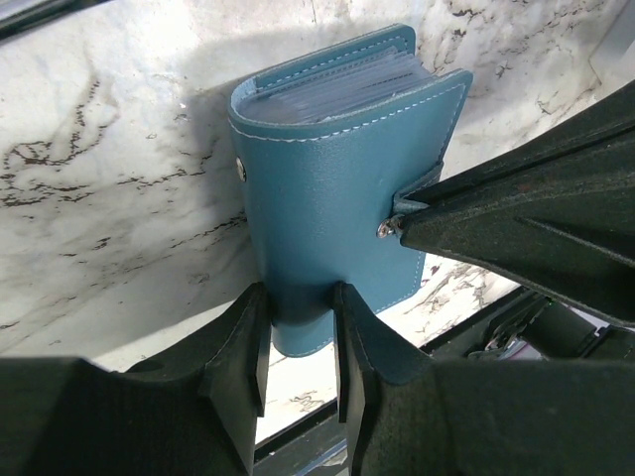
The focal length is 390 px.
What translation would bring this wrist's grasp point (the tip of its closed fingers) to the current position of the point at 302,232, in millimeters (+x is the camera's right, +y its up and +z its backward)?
(1, 22, 37)

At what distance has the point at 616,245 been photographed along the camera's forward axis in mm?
112

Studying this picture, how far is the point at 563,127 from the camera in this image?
11.1 cm

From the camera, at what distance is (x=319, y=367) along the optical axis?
0.750 feet

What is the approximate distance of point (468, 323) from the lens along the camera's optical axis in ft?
1.178

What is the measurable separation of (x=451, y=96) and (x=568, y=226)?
0.052 meters

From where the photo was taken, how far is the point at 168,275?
12.5 centimetres

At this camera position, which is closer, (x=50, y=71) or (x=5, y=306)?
(x=50, y=71)

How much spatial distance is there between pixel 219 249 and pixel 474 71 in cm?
12.5

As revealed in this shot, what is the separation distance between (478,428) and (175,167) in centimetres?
9.9

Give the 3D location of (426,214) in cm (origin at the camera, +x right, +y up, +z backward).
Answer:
(3.4, 0.9, -12.5)

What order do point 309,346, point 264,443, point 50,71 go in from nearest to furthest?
point 50,71
point 309,346
point 264,443

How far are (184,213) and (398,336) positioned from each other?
0.234 feet

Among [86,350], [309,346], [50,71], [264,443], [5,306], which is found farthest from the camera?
[264,443]

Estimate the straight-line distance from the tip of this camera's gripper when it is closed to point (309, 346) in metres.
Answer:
0.024

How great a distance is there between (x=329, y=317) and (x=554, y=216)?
0.275 ft

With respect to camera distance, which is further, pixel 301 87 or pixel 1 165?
pixel 301 87

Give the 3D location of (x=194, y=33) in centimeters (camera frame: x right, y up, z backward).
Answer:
(-3.0, 4.9, -9.1)

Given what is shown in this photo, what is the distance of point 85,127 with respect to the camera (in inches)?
3.48

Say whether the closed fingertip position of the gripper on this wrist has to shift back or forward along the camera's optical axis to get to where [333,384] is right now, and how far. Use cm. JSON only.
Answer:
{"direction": "forward", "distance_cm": 10.6}

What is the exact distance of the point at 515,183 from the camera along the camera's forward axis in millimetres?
111

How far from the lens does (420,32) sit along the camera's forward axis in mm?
130

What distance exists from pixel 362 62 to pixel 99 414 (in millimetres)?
112

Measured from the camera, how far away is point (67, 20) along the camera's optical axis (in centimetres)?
7.6

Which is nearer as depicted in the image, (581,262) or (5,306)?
(5,306)

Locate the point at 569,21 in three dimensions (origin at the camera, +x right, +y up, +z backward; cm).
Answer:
(11.5, 10.3, -17.9)

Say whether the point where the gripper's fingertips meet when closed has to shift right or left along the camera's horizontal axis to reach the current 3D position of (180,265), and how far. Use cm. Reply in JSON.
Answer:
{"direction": "left", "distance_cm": 3.9}
